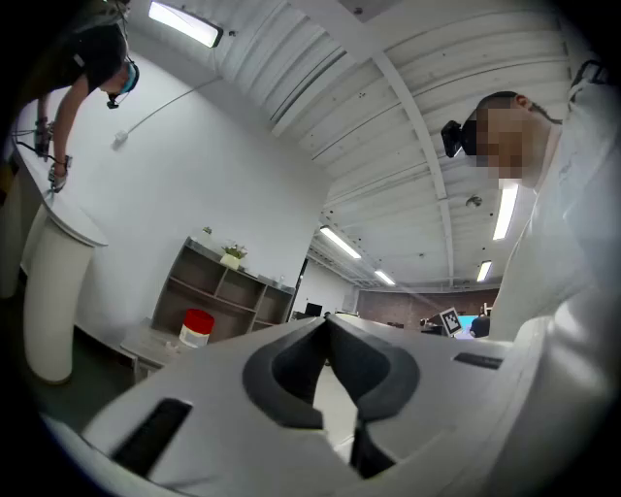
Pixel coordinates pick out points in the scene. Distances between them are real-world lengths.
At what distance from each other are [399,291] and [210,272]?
569.7 cm

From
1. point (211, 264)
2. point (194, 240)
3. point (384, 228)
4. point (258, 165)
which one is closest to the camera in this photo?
point (194, 240)

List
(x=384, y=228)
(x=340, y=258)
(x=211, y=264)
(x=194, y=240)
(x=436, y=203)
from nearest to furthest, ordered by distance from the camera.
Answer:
(x=194, y=240) → (x=211, y=264) → (x=436, y=203) → (x=384, y=228) → (x=340, y=258)

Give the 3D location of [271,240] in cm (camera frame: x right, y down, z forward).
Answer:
(-38.8, -3.8, 120.9)

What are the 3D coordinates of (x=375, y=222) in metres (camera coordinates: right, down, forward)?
(1.039, -0.387, 2.461)

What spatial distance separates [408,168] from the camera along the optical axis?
4.617 feet

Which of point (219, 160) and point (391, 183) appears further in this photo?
point (391, 183)

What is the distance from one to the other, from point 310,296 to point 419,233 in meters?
3.101

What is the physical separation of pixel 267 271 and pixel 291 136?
59.21 inches

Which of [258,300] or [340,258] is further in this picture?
[340,258]

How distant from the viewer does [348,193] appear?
2046mm

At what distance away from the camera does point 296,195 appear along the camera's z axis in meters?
1.440

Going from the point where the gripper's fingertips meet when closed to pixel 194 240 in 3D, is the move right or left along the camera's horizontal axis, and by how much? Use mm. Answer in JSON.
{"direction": "left", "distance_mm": 768}

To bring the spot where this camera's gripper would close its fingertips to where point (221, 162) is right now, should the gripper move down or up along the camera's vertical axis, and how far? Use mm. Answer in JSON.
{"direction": "up", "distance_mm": 704}

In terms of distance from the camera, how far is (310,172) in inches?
63.86

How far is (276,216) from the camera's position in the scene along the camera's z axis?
1.263 m

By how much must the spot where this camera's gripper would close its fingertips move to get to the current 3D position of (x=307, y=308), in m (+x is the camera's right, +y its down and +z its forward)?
(-0.263, 1.595, 3.494)

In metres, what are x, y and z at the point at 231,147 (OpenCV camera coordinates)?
(-0.724, -0.827, 0.999)

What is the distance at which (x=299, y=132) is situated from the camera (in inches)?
54.64

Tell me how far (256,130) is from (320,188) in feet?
3.120

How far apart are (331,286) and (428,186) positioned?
3.815 metres

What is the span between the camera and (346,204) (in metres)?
2.262

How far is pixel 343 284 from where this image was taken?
497.2 centimetres

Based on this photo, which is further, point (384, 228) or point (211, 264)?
point (384, 228)

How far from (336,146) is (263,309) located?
5.849 ft

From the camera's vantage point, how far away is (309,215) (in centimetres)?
153.9

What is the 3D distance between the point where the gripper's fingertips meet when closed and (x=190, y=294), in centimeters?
107.2
